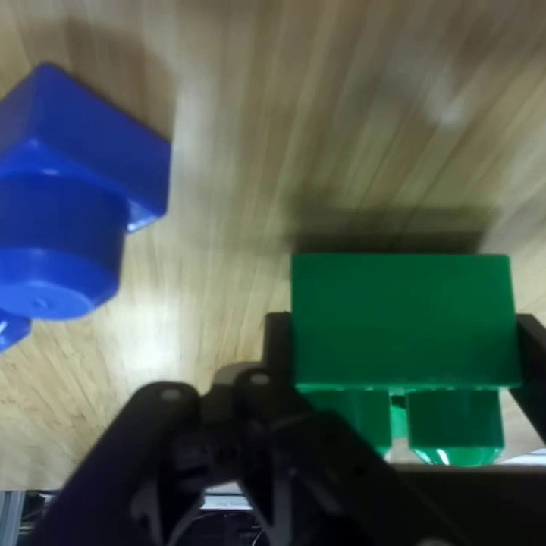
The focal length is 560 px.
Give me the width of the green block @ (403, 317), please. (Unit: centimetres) 3.8 cm
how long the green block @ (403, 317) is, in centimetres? 6.1 cm
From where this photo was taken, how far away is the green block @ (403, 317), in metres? 0.152 m
